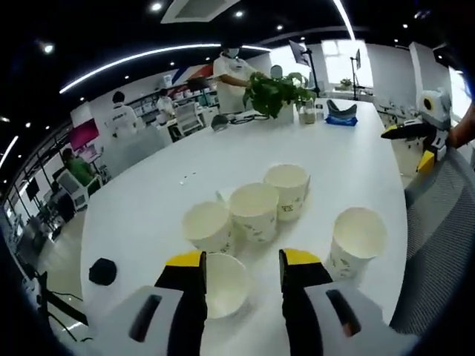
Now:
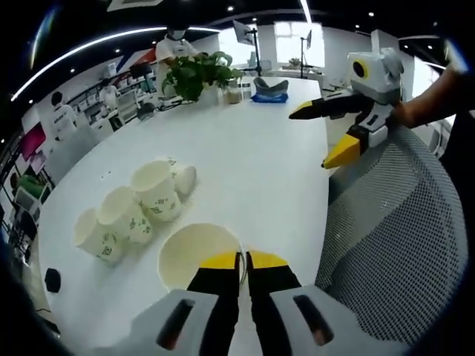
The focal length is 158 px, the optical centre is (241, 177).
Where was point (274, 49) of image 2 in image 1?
[325, 69]
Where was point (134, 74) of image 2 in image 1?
[192, 87]
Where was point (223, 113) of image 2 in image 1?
[301, 132]
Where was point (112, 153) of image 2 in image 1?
[189, 156]
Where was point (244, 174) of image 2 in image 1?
[345, 185]
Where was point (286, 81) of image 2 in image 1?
[355, 106]
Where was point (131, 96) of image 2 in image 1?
[190, 108]
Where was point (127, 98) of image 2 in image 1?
[185, 109]
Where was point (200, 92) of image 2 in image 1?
[279, 109]
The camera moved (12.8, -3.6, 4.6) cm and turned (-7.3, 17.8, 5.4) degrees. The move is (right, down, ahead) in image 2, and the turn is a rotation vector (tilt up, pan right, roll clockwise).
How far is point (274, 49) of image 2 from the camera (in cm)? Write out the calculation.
Match in image 1: (325, 69)
Lens distortion: too large to triangulate
Depth by eye ≈ 392.3 cm
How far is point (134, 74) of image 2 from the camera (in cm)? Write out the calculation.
Match in image 1: (192, 87)
Lens distortion: too large to triangulate
Depth by eye ≈ 240.9 cm
